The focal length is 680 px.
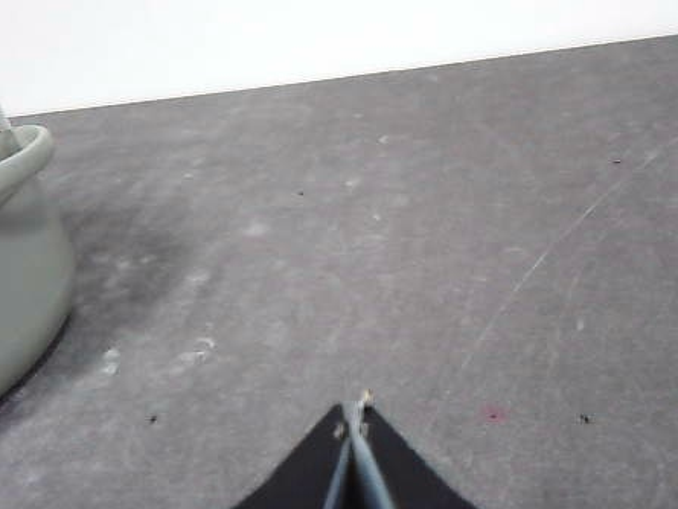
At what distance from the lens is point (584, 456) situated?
0.868 ft

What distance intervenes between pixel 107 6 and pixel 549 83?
480mm

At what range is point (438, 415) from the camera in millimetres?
297

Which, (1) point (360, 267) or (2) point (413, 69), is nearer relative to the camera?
(1) point (360, 267)

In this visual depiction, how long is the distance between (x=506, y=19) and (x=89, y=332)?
1.753ft

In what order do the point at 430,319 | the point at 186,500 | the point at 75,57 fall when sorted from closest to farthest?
the point at 186,500 < the point at 430,319 < the point at 75,57

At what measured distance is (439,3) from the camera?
2.376 feet

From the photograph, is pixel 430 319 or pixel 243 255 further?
pixel 243 255

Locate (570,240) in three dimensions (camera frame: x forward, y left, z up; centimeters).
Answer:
(40.1, -13.5, 0.8)

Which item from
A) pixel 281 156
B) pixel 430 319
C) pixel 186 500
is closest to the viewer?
pixel 186 500

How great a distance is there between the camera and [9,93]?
841mm

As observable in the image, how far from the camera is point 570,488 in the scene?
0.830ft

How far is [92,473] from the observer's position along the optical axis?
303 millimetres

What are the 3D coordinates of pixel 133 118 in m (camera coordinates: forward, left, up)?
(0.757, 0.222, 0.147)

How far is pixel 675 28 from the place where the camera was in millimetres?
700

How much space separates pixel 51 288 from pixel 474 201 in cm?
26.6

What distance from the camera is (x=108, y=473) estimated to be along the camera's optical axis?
0.988 feet

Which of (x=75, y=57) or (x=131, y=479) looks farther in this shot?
(x=75, y=57)

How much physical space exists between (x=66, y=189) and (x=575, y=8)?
20.55 inches

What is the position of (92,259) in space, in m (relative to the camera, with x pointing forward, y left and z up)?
(0.485, 0.172, -0.004)

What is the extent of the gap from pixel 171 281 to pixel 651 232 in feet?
0.955

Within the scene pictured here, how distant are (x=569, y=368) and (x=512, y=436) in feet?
0.164

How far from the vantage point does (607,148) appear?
1.628ft
